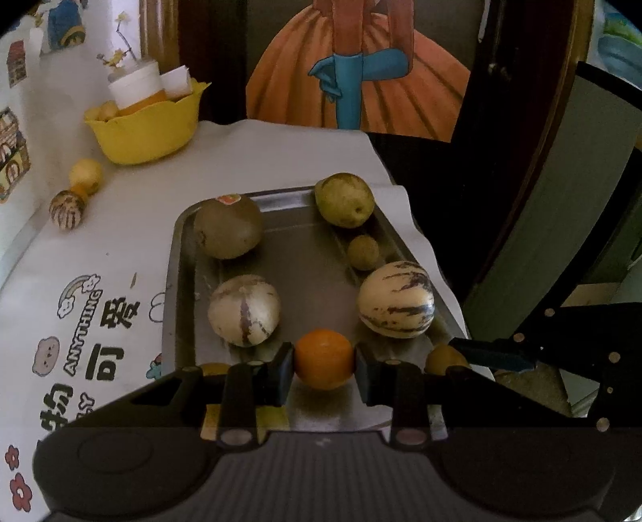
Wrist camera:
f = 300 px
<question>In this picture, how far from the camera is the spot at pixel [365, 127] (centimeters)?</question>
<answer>73.0 centimeters</answer>
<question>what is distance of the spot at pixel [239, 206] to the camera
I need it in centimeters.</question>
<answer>23.1 centimeters</answer>
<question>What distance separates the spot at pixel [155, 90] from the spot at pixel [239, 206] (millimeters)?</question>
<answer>289 millimeters</answer>
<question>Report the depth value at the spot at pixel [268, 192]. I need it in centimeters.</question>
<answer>30.2 centimeters</answer>
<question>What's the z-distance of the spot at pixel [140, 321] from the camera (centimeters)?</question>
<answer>19.9 centimeters</answer>
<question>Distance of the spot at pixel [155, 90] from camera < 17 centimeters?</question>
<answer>No</answer>
